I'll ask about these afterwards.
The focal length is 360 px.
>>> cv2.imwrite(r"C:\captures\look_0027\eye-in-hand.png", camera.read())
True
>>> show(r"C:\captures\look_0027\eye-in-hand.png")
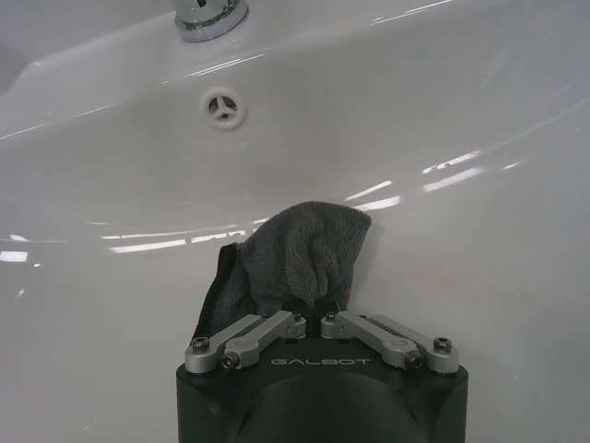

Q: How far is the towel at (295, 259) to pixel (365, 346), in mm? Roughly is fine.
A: About 64 millimeters.
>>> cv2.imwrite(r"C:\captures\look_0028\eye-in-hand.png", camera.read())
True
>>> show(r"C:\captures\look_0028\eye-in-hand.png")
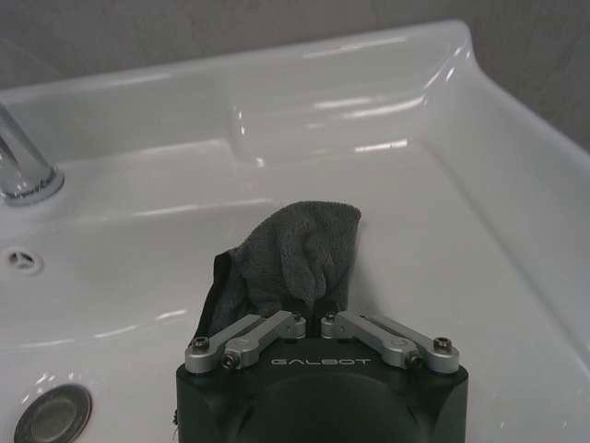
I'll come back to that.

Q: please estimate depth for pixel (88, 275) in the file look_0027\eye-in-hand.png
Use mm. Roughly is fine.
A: Depth: 286 millimeters.
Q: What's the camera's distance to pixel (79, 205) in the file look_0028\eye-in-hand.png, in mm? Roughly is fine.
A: It's 305 millimeters away.
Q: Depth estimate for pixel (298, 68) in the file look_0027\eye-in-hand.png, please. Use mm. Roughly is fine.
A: It's about 205 millimeters away.
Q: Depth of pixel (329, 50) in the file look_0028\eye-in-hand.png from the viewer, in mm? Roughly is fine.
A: It's 308 millimeters away.
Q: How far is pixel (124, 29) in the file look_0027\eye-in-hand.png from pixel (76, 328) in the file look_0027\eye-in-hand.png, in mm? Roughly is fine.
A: approx 227 millimeters
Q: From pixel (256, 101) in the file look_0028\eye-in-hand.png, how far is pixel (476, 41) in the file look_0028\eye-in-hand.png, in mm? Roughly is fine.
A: I'd say 212 millimeters.
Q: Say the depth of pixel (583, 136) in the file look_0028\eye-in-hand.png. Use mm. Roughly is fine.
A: It's about 413 millimeters away.
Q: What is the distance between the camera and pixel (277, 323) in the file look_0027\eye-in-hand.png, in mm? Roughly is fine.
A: I'd say 142 millimeters.
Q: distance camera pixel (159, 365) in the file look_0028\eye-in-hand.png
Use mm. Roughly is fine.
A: Estimated at 310 millimeters.
